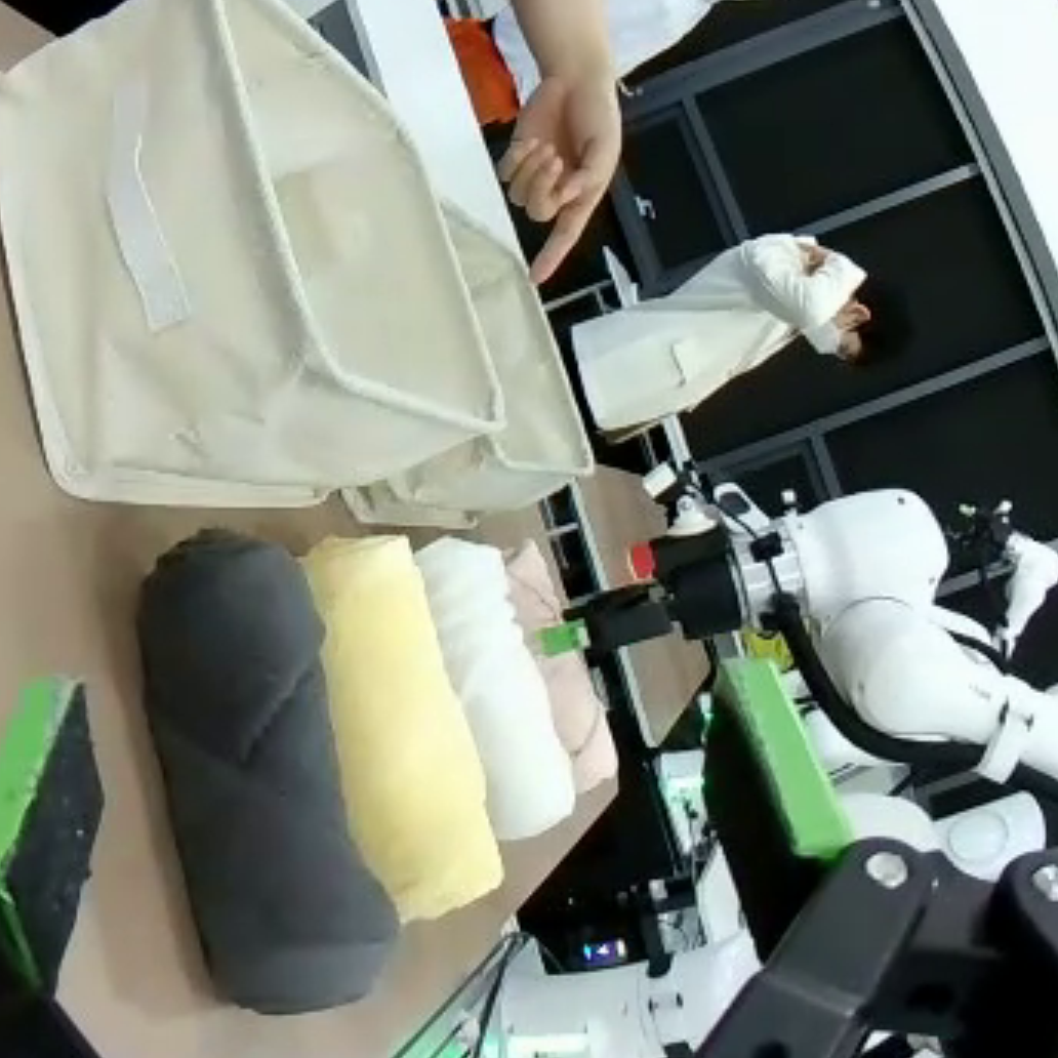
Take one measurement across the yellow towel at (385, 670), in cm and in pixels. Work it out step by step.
Physical size ≈ 21.1 cm
Endpoints: (352, 539), (446, 912)
Size in pixels = sqrt((446 - 352)^2 + (912 - 539)^2) = 385 px
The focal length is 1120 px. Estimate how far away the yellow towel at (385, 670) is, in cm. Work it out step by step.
Depth = focal length * physical size / size in pixels = 1120 * 21.1 / 385 = 61.4 cm
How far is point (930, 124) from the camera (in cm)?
384.4
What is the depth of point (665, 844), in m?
2.035
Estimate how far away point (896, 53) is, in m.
3.893
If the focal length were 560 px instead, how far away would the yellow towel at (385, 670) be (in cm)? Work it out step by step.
Depth = focal length * physical size / size in pixels = 560 * 21.1 / 385 = 30.7 cm
